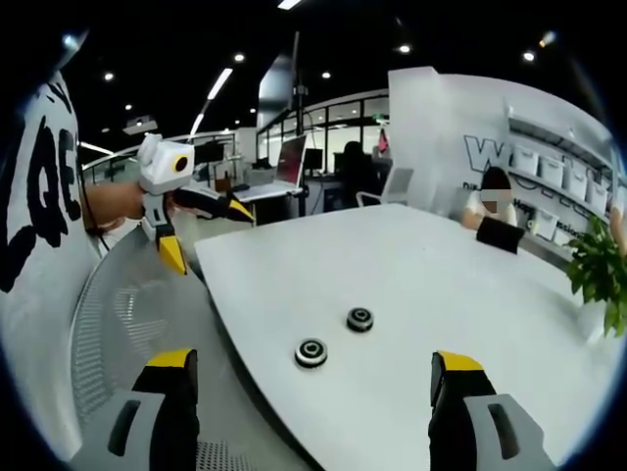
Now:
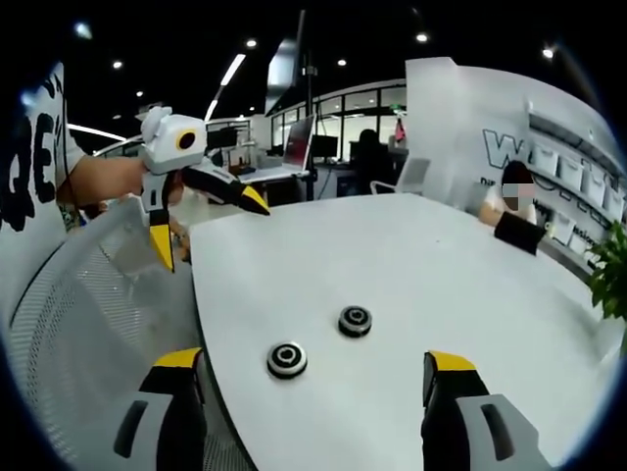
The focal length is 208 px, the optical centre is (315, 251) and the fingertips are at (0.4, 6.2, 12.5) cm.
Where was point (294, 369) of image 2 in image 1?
[318, 360]
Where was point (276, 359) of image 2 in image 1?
[303, 352]
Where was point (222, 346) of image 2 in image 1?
[251, 345]
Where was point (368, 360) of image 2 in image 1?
[376, 353]
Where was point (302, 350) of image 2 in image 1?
[323, 345]
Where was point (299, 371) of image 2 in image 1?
[321, 361]
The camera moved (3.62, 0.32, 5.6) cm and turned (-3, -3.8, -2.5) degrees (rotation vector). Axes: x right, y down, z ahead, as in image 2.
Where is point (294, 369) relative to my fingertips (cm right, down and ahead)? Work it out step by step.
Same point in image 1: (318, 360)
Lens distortion: too large to triangulate
Estimated depth ≈ 18.3 cm
Right of the camera ≈ -2.0 cm
Down from the camera ≈ 11.8 cm
Offset = (right, down, depth) − fingertips = (-2.0, 11.8, 18.3) − (0.4, 6.2, 12.5) = (-2.4, 5.6, 5.8) cm
If I closed now, would that point be between the fingertips? no
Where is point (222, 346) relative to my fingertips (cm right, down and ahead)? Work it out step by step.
Same point in image 1: (251, 345)
Lens distortion: too large to triangulate
Estimated depth ≈ 21.8 cm
Right of the camera ≈ -11.3 cm
Down from the camera ≈ 11.7 cm
Offset = (right, down, depth) − fingertips = (-11.3, 11.7, 21.8) − (0.4, 6.2, 12.5) = (-11.7, 5.5, 9.3) cm
If I closed now, would that point be between the fingertips? no
